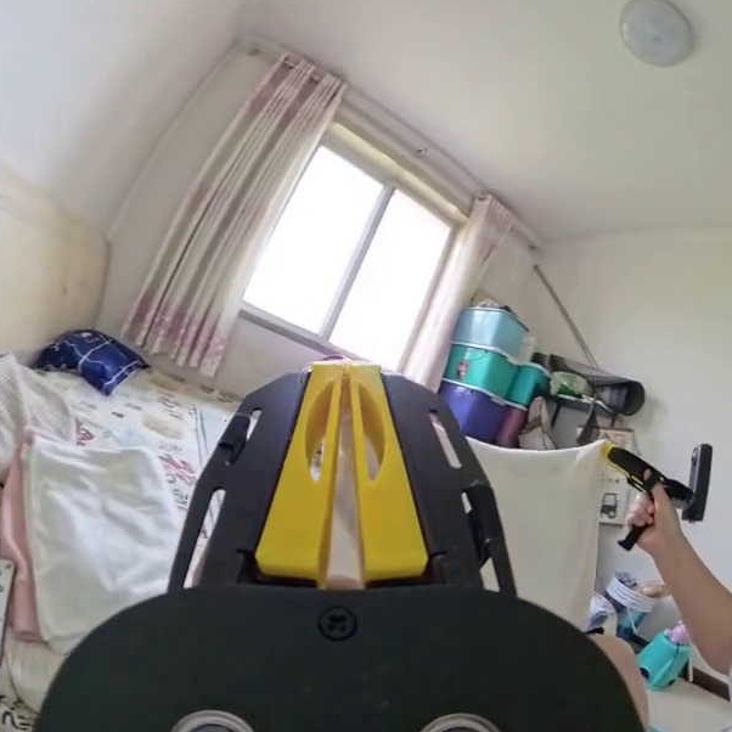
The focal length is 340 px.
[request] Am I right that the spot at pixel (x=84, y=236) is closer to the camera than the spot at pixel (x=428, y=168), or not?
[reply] Yes.
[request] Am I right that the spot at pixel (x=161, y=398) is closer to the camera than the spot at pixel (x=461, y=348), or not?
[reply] Yes.
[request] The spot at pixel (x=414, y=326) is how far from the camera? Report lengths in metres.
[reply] 2.99 meters.
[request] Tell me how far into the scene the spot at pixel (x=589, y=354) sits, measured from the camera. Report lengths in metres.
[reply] 2.52 meters.
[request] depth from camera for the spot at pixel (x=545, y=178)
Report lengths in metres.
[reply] 2.29 meters.
